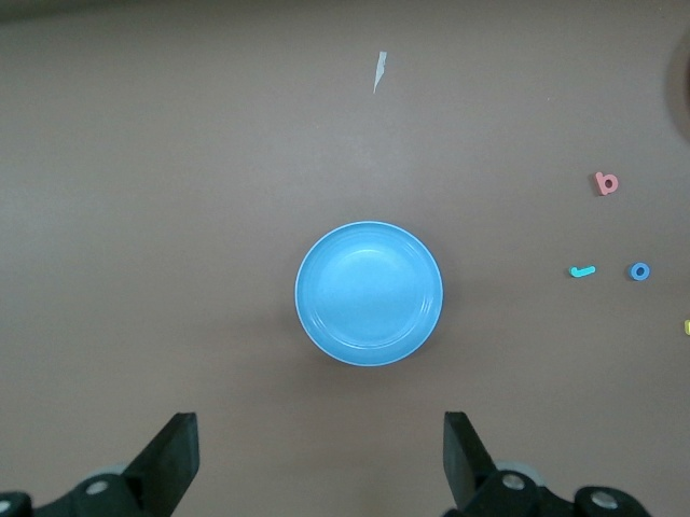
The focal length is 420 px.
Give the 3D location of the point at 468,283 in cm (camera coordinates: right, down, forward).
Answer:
(16.6, 2.9, 57.9)

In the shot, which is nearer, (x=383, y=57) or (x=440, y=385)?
(x=383, y=57)

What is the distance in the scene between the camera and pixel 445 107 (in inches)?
21.69

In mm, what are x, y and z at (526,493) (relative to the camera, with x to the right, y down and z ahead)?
(43, 56, 100)

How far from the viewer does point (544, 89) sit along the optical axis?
0.546 meters

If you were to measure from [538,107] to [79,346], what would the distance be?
2.358 ft

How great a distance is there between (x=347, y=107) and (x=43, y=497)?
28.41 inches

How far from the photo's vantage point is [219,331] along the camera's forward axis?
0.589m

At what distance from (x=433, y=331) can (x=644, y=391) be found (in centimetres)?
31.3

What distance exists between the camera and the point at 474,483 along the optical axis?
0.376 feet

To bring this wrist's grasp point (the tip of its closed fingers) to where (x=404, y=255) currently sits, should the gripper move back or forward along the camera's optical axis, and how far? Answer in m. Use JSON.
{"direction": "forward", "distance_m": 0.404}

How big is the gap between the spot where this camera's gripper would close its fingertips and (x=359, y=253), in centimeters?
41.3

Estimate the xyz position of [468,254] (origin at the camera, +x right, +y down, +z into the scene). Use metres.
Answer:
(0.165, -0.012, 0.575)

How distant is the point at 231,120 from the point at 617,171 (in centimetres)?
52.3

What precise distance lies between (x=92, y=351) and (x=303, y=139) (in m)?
0.427

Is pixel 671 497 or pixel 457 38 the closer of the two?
pixel 457 38

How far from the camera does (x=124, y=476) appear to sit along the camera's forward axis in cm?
11.3

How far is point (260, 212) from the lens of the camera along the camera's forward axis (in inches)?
22.46

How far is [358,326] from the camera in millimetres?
579

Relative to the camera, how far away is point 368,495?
61.1cm

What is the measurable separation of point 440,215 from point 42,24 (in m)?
0.585

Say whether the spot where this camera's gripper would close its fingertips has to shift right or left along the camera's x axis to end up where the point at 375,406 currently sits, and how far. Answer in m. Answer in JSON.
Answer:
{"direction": "right", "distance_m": 0.049}

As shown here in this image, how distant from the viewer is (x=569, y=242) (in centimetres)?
57.0

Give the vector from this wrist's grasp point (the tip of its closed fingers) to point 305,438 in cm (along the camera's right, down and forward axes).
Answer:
(-5.1, 19.2, 43.8)

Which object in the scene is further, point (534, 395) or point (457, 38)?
point (534, 395)
